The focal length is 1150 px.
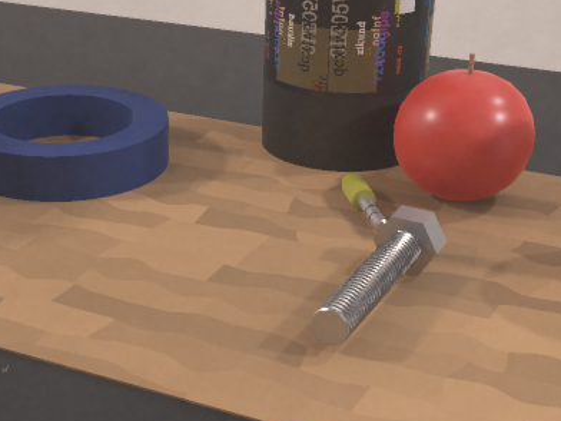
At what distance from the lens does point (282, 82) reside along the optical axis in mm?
608

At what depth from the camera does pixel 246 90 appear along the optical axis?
733mm

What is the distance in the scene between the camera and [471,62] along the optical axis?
0.561 meters

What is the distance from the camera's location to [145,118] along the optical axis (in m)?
0.608

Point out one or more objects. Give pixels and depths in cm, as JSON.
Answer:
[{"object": "plug", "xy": [362, 199], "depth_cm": 55.7}, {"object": "bolt", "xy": [379, 272], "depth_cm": 46.5}]

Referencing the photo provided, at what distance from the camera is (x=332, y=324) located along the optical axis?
1.425ft

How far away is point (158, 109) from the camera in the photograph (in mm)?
621

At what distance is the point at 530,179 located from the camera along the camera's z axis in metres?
0.609

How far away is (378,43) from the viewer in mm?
586
